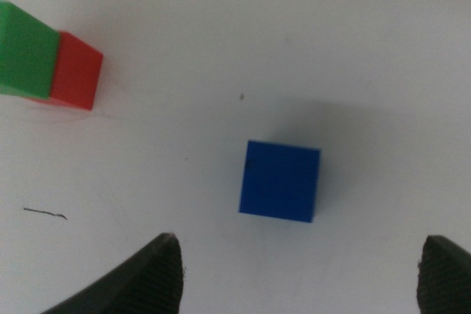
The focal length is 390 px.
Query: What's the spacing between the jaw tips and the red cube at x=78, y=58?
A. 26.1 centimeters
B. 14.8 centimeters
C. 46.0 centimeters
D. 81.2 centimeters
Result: A.
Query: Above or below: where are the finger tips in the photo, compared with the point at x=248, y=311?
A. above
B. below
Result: A.
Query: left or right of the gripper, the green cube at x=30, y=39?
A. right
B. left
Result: B.
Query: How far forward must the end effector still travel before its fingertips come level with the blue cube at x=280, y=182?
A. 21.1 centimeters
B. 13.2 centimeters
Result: B.
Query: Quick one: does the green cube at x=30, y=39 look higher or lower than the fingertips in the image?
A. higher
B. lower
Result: A.
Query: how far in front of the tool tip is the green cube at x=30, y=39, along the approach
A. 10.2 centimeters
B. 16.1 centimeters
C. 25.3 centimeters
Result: B.
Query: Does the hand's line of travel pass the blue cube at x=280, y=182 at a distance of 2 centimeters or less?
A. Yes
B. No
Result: B.
